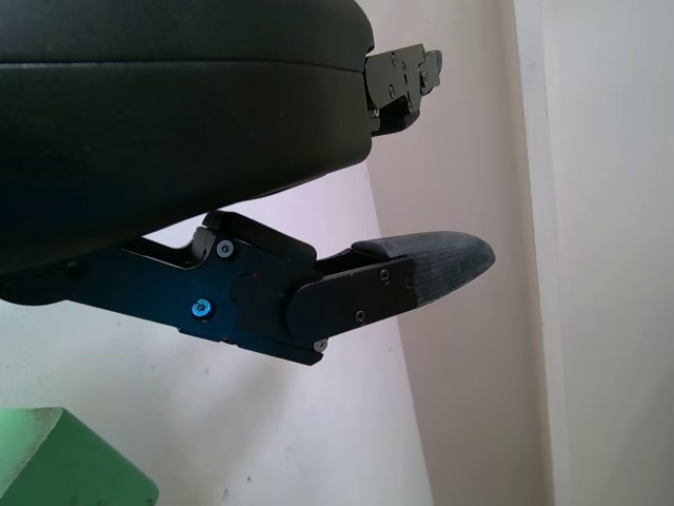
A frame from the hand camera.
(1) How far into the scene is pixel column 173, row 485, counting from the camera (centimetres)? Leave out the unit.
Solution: 18.6
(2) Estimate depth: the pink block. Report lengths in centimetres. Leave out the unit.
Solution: can't see any pink block
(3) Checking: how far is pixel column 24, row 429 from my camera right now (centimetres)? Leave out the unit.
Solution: 10.1
